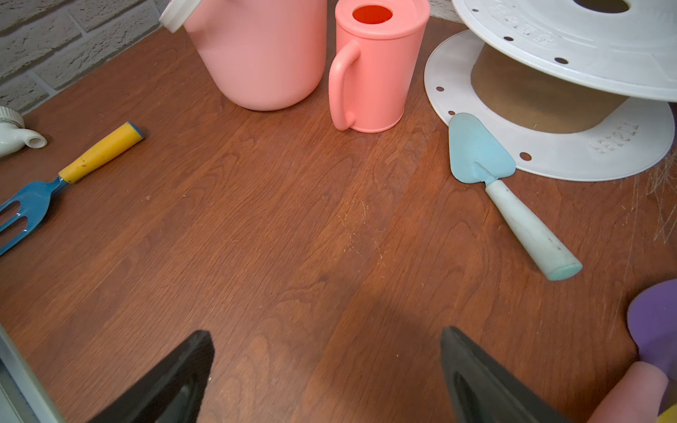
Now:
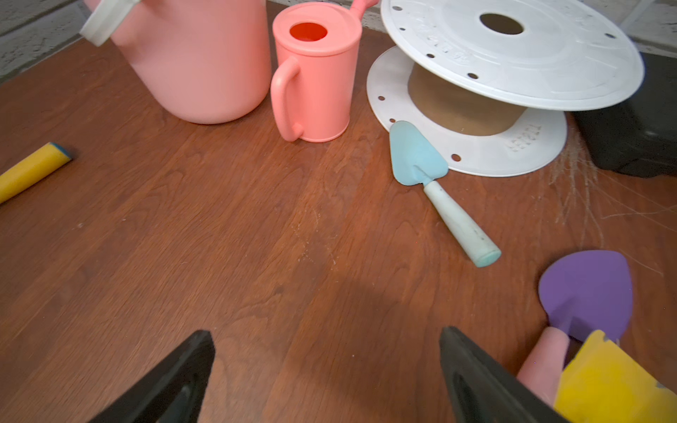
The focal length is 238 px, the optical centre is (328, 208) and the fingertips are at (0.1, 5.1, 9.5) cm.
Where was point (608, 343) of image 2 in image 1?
out of view
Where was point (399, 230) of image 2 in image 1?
[454, 230]
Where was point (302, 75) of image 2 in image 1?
[362, 60]
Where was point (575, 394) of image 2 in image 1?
out of view
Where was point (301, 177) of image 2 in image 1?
[350, 167]
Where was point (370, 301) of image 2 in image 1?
[418, 302]
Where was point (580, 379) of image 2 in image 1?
out of view
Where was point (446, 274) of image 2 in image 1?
[507, 284]
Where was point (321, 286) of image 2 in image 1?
[366, 279]
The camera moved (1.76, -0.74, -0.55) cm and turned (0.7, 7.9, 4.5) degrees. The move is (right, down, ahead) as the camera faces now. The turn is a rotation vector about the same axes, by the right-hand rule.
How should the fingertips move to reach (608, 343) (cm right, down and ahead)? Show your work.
Match in image 1: out of view, so can't triangulate
Estimated depth: about 20.3 cm
Right of the camera: about 24.0 cm
Down from the camera: about 10.8 cm
Offset = (right, down, depth) - fingertips = (24.0, 10.8, 20.3) - (0.1, 5.1, 9.5) = (23.9, 5.7, 10.8) cm
Between the fingers? no
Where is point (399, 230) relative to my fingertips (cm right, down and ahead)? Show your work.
Match in image 1: (454, 230)
Lens distortion: small
Without the rotation = (454, 230) rotated by (-0.7, -7.9, -4.5) degrees = (416, 223)
Parallax in x = 416 - 399 = 17 px
Pixels from centre = 416 - 328 = 88 px
Depth = (focal length * move right - pixels from centre * move ahead) / parallax = (238 * 1.76 - 88 * (-0.55)) / 17 = (418.88 - (-48.4)) / 17 = 467.28 / 17 = 27.5 cm
Right of the camera: about 8.3 cm
Down from the camera: about 2.4 cm
Offset = (right, down, depth) - fingertips = (8.3, 2.4, 27.5) - (0.1, 5.1, 9.5) = (8.2, -2.7, 18.0) cm
Between the fingers? no
